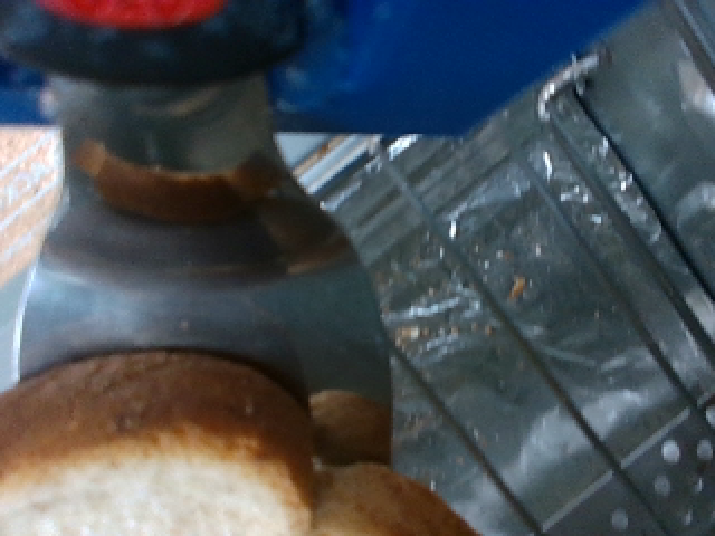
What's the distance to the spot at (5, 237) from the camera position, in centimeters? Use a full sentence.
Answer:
The distance between the lens and the spot at (5, 237) is 19.4 cm.
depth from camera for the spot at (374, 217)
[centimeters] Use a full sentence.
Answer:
The z-distance from the camera to the spot at (374, 217) is 16.5 cm.
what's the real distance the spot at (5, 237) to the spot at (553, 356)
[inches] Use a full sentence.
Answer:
Between the spot at (5, 237) and the spot at (553, 356), the distance is 6.2 in.
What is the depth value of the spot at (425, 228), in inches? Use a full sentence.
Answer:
The spot at (425, 228) lies at roughly 7.0 in from the camera.
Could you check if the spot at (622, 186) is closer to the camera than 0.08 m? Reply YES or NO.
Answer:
NO
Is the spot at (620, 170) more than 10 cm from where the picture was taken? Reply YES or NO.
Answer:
YES
